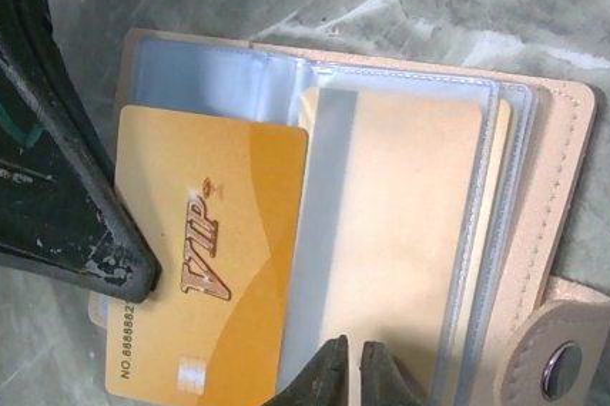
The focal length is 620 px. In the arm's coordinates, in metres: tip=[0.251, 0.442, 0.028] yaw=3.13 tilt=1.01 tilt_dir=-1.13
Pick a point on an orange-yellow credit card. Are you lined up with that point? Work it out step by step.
Orange-yellow credit card: at (208, 173)
Spot straight below the gripper: (386, 350)
Error right in the image: about -0.044 m
Error up in the image: about 0.046 m
Image right, in the arm's axes = (cos(yaw), sin(yaw)) = (cos(3.13), sin(3.13)) = (-1.000, 0.012)
Image up, in the arm's axes = (-sin(yaw), cos(yaw)) = (-0.012, -1.000)
Move = error right * image right + error up * image up = -0.044 * (-1.000, 0.012) + 0.046 * (-0.012, -1.000) = (0.043, -0.047) m
New position = tip + move = (0.251, 0.442) + (0.043, -0.047) = (0.294, 0.395) m
Length of the move = sqrt(0.043^2 + (-0.047)^2) = 0.064 m
Lined up (within 0.02 m)? 0.064 >= 0.02, so no
